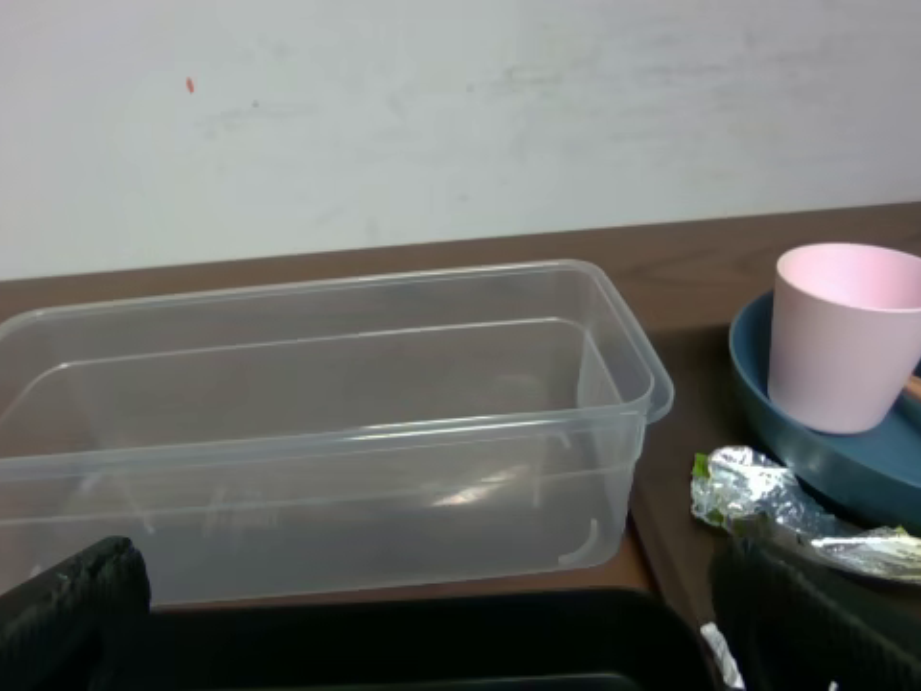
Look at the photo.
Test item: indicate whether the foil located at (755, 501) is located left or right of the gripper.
right
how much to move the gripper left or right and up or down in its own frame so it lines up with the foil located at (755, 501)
right: 6.0 in, then down: 4.6 in
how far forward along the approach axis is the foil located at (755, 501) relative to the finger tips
6.1 in
